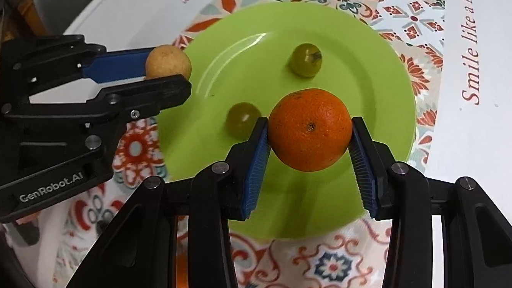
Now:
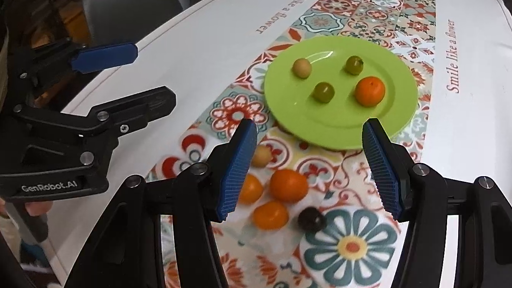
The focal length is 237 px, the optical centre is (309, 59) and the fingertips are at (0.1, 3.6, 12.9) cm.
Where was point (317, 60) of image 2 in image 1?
[241, 52]
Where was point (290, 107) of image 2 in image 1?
[196, 133]
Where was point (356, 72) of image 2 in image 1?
[309, 74]
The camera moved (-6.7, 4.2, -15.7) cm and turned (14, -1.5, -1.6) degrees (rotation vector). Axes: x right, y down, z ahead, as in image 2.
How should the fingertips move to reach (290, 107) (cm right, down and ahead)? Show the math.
Same point in image 1: (196, 133)
Lens distortion: too large to triangulate
Estimated depth ≈ 30.1 cm
Right of the camera = (x - centre x) * depth / focal length = (290 - 309) * 30.1 / 237 = -2.4 cm
Down from the camera = (y - centre y) * depth / focal length = (107 - 59) * 30.1 / 237 = 6.1 cm
From the fingertips = (right, down, depth) - fingertips = (-2.4, 6.1, 30.1) - (0.1, 3.6, 12.9) = (-2.5, 2.5, 17.2) cm
Between the fingers? no
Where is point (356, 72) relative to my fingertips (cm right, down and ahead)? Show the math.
Same point in image 1: (309, 74)
Lens distortion: small
With the camera's turn undone = (309, 74) rotated by (-14, 1.5, 1.6) degrees = (314, 134)
Parallax in y = 134 - 72 = 62 px
Pixels from centre = 134 - 59 = 75 px
Depth = (focal length * move down - pixels from centre * move ahead) / parallax = (237 * 4.2 - 75 * (-15.7)) / 62 = (995.4 - (-1177.5)) / 62 = 2172.9 / 62 = 35.0 cm
Right of the camera ≈ 7.0 cm
Down from the camera ≈ 2.1 cm
From the fingertips = (right, down, depth) - fingertips = (7.0, 2.1, 35.0) - (0.1, 3.6, 12.9) = (6.9, -1.5, 22.1) cm
Between the fingers? no
